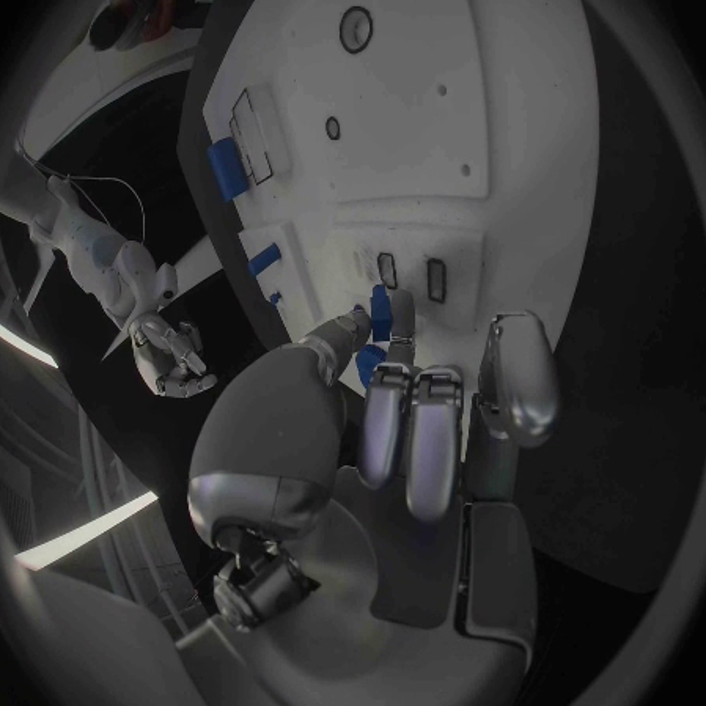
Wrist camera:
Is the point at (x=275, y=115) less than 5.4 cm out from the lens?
Nope.
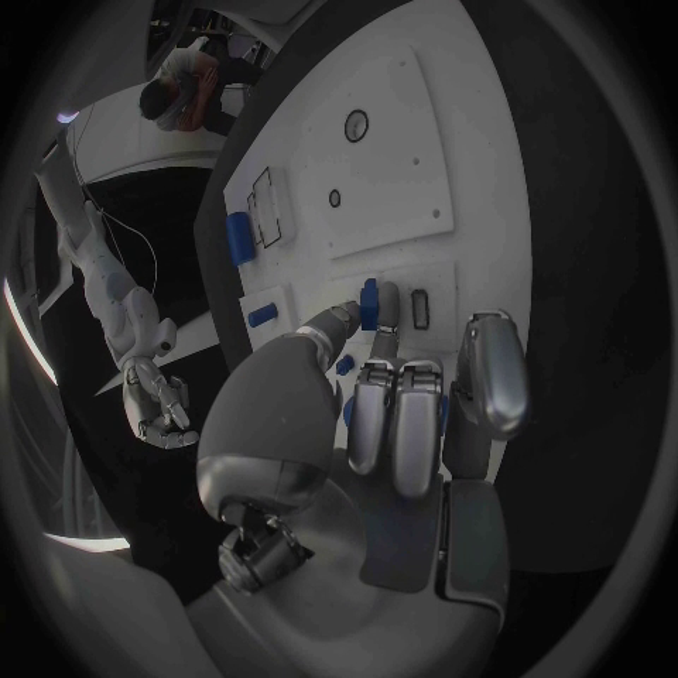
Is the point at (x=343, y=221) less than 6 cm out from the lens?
Nope.
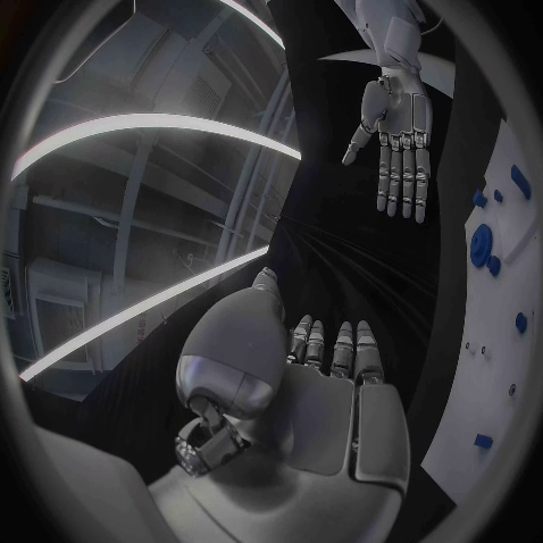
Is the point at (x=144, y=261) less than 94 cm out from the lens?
Nope.
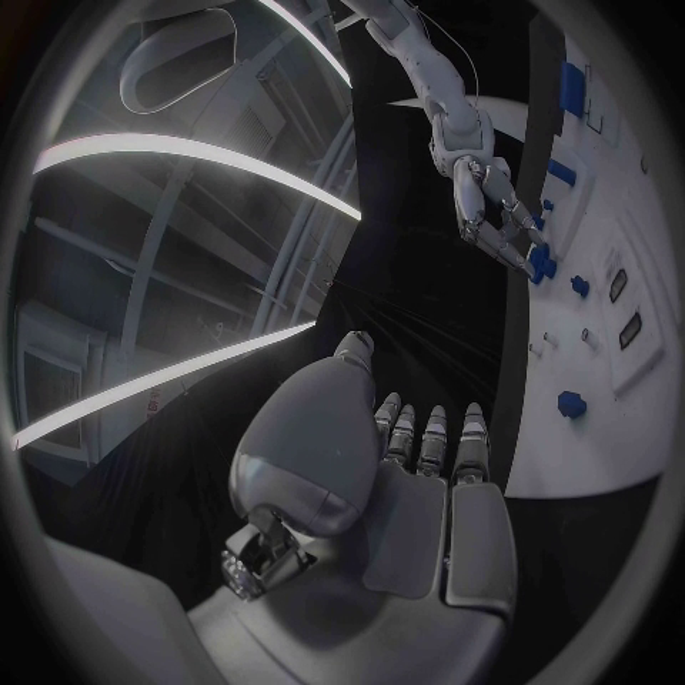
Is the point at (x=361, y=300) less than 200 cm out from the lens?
Yep.
